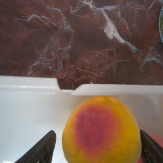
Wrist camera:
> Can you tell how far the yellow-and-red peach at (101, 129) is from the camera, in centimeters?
About 6.9 centimeters
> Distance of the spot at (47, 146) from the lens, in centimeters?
About 8.5 centimeters
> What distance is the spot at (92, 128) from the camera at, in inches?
About 2.8 inches
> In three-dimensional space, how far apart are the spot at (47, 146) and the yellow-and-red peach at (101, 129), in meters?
About 0.050 meters
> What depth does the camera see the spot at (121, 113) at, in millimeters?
About 73 millimeters
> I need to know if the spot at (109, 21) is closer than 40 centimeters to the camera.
Yes
